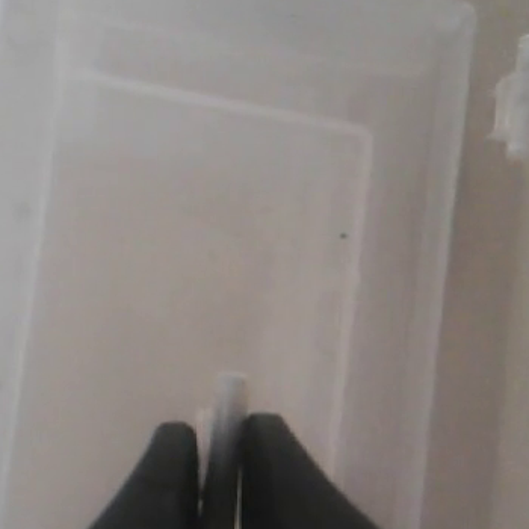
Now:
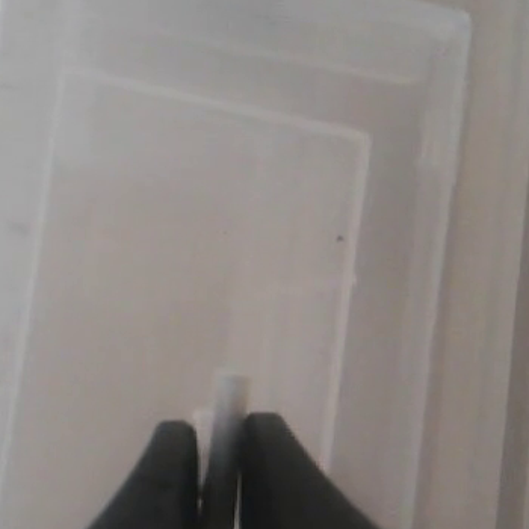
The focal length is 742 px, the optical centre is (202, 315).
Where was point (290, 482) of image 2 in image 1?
on the gripper
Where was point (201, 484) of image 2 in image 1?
on the gripper
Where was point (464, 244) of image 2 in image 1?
out of view
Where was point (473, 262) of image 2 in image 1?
out of view
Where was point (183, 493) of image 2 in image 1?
on the gripper
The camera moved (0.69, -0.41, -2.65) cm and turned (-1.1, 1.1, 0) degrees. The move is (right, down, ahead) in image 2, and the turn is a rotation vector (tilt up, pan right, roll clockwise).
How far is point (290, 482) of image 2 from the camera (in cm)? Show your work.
In image 1: it moves with the camera, so can't triangulate
Depth by eye ~ 9.3 cm
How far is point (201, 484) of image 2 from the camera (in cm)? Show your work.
In image 1: it moves with the camera, so can't triangulate
Depth by eye ~ 11.4 cm
